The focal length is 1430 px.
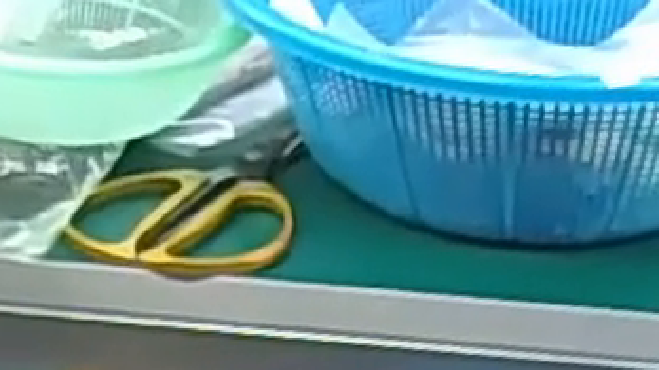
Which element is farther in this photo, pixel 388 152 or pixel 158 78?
pixel 158 78

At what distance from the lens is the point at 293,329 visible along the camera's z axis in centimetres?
57.1

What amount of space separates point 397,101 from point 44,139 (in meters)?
0.162

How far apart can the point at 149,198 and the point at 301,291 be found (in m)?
0.094

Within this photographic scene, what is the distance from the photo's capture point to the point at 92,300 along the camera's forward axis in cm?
56.6

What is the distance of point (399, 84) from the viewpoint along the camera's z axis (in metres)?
0.559

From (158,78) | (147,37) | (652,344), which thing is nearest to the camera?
(652,344)

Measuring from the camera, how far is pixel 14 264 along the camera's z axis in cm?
56.2

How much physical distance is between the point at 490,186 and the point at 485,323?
0.054 metres

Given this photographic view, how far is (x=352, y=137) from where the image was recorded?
58.4 centimetres

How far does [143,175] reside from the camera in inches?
24.95

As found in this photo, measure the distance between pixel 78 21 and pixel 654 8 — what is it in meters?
0.293

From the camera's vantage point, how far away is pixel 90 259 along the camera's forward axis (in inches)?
22.79

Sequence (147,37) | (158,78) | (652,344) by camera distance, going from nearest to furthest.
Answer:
(652,344) < (158,78) < (147,37)

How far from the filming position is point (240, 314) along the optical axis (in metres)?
0.565

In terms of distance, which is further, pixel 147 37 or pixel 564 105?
pixel 147 37

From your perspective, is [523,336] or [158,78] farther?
[158,78]

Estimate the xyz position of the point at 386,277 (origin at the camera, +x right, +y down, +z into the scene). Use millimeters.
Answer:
(24, 39, 607)

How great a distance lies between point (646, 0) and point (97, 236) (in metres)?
0.323

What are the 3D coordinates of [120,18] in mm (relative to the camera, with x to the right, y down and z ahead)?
(-102, -82, 725)

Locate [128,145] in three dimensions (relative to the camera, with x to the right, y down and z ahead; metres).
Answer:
(-0.089, -0.018, 0.658)

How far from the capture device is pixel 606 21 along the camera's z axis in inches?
29.84
